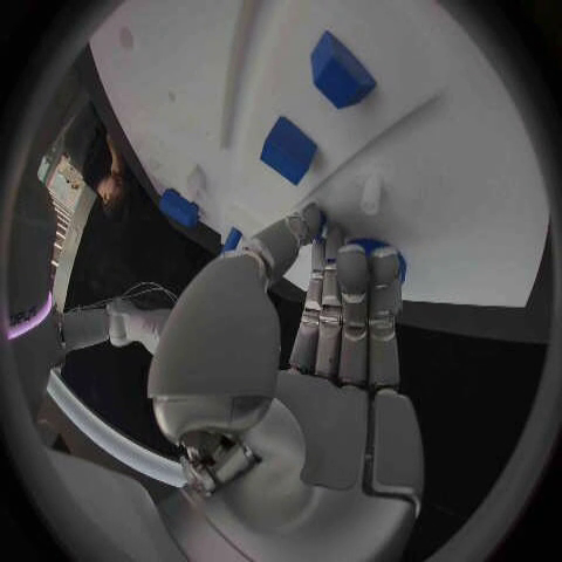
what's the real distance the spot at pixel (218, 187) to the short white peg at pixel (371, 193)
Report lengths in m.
0.150 meters
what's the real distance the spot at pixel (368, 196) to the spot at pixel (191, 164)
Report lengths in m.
0.156 meters
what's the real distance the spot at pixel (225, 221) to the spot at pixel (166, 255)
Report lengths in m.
1.001 meters
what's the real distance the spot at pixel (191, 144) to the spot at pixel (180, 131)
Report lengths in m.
0.014 meters
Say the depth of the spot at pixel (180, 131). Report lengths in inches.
3.6 inches
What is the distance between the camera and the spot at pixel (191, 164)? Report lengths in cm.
12.6 centimeters
